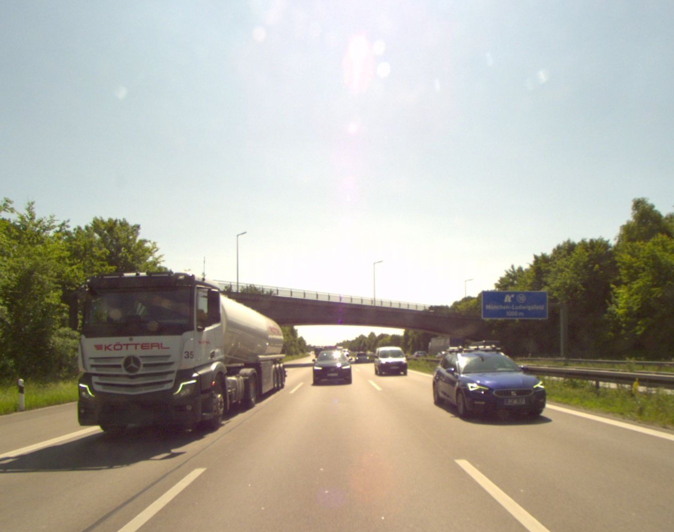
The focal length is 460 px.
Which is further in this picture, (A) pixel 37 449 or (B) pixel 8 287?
(B) pixel 8 287

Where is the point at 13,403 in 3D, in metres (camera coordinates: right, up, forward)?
(-10.63, -4.53, 14.40)

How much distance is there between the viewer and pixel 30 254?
80.1ft

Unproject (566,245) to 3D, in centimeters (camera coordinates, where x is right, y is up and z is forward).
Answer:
(3105, 234, 6350)

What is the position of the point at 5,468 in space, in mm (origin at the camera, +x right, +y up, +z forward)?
(-5305, -3216, 6791)

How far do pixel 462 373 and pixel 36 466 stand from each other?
33.5 ft

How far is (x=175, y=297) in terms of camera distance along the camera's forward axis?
10479 millimetres

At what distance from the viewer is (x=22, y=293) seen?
2186 centimetres

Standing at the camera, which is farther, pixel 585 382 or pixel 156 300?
pixel 585 382

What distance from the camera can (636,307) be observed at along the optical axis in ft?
151

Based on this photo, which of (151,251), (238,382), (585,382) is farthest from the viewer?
(151,251)

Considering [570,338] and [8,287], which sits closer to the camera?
[8,287]

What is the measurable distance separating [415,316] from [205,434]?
6491 cm

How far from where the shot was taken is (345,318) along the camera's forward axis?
2516 inches

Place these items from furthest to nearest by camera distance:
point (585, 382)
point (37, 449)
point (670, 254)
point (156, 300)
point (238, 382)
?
point (670, 254) → point (585, 382) → point (238, 382) → point (156, 300) → point (37, 449)

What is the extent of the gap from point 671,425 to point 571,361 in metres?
43.9

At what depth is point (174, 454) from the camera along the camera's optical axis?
24.3 ft

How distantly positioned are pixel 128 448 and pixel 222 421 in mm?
2009

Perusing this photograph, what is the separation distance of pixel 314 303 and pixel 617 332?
33647mm

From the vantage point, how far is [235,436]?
351 inches

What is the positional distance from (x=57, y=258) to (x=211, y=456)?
21.7 meters

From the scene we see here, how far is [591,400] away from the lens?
12244 millimetres

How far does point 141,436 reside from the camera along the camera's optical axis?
9.31m
